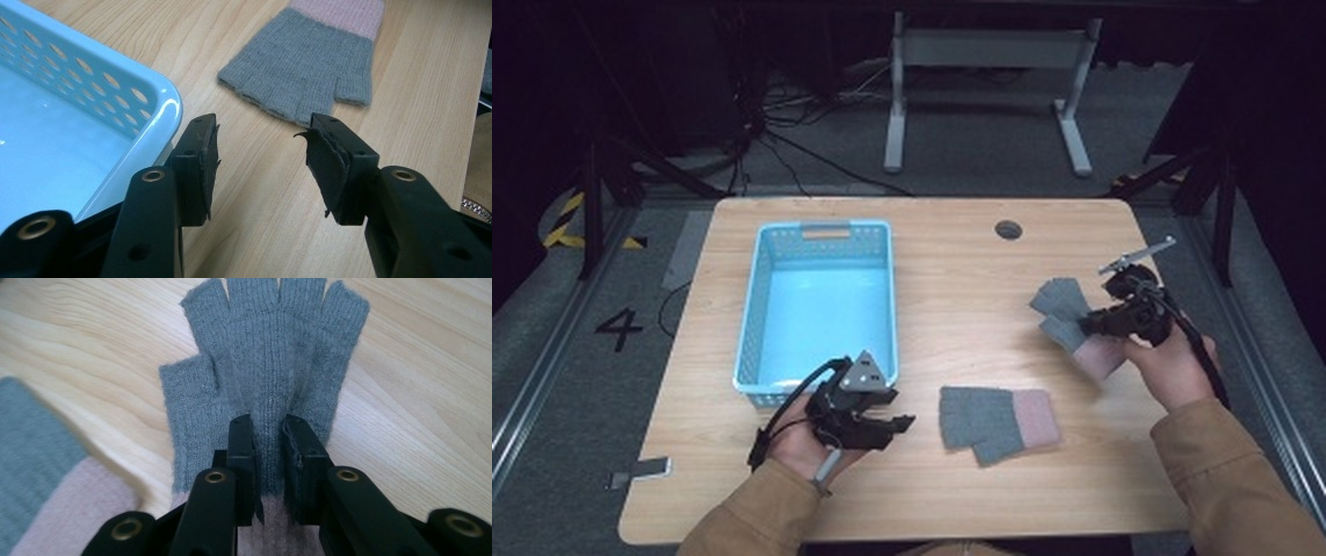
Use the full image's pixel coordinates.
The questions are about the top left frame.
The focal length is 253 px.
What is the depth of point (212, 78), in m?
0.200
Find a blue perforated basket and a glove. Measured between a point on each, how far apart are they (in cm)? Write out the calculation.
Blue perforated basket: at (115, 87), depth ≈ 11.2 cm
Glove: at (301, 70), depth ≈ 21.0 cm
Offset across the image ≈ 11.0 cm
Depth offset = 21.0 − 11.2 = 9.8 cm
Distance = √(offset across the image² + depth offset²) = √(11.0² + 9.8²) = 14.7 cm
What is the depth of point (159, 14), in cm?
22.5
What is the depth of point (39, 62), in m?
0.136
